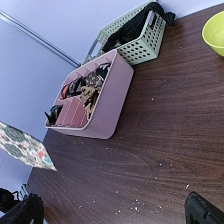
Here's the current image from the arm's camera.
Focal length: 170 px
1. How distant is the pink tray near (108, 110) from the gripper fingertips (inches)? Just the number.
12.2
